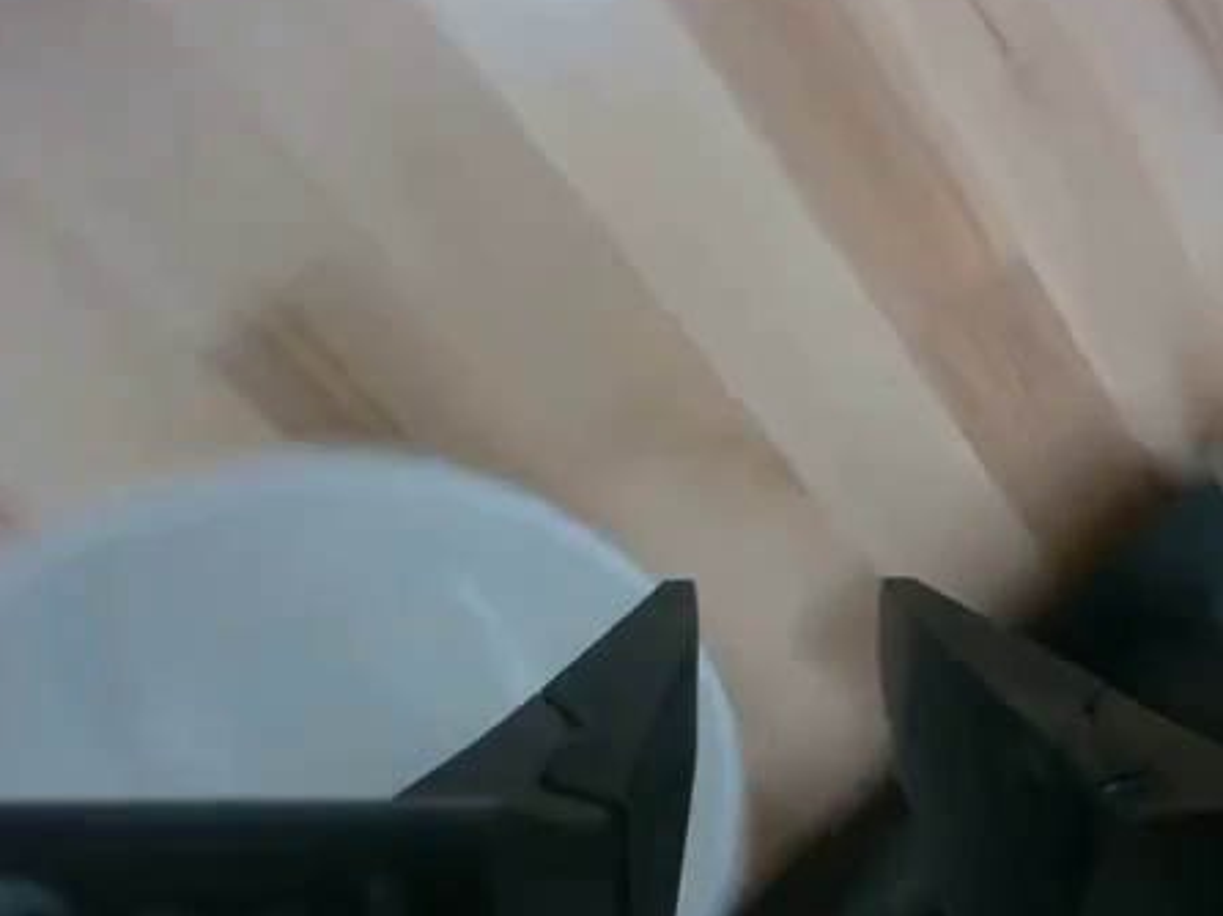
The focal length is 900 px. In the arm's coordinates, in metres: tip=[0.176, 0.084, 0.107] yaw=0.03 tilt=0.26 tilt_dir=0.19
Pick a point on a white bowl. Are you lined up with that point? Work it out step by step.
White bowl: at (259, 643)
Spot straight below the gripper: (621, 380)
Offset right in the image: about -0.091 m
Offset up in the image: about -0.057 m
Image right, in the arm's axes = (cos(yaw), sin(yaw)) = (cos(0.03), sin(0.03)) = (1.000, 0.030)
Image up, in the arm's axes = (-sin(yaw), cos(yaw)) = (-0.030, 1.000)
Move = offset right * image right + offset up * image up = -0.091 * (1.000, 0.030) + (-0.057) * (-0.030, 1.000) = (-0.089, -0.060) m
Target = tip + move = (0.176, 0.084) + (-0.089, -0.060) = (0.087, 0.024) m
Distance to move = sqrt((-0.089)^2 + (-0.060)^2) = 0.107 m
Lined up (within 0.02 m)? 0.107 >= 0.02, so no
